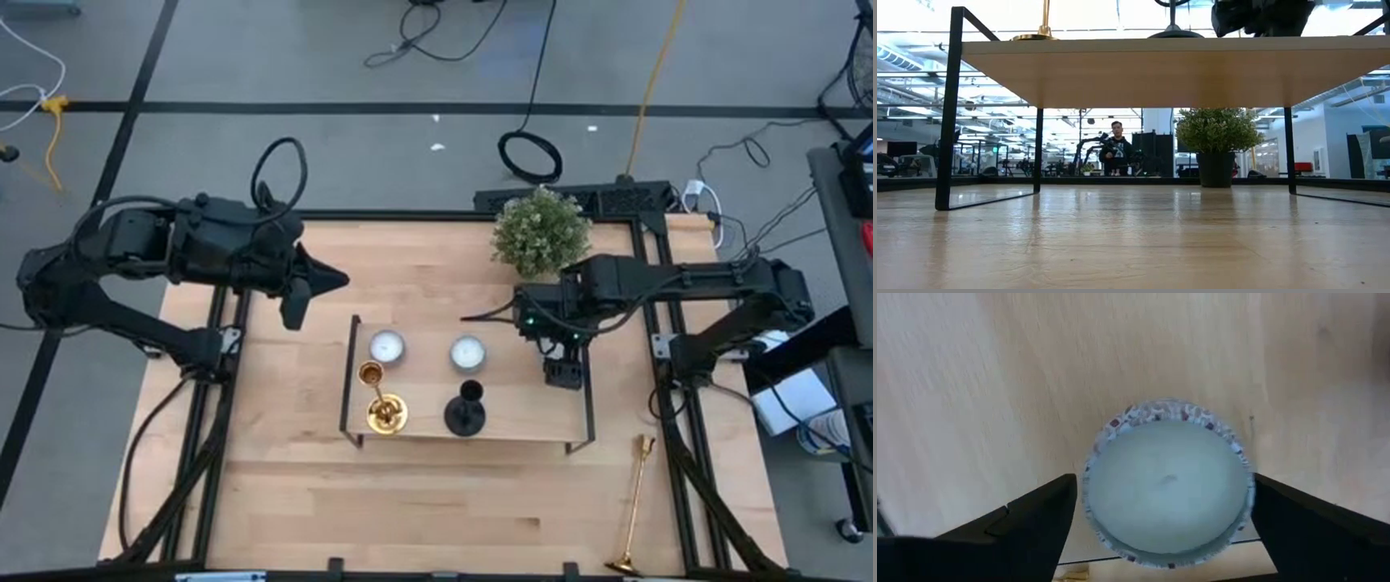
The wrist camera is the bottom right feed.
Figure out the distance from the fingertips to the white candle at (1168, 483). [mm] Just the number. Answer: 18
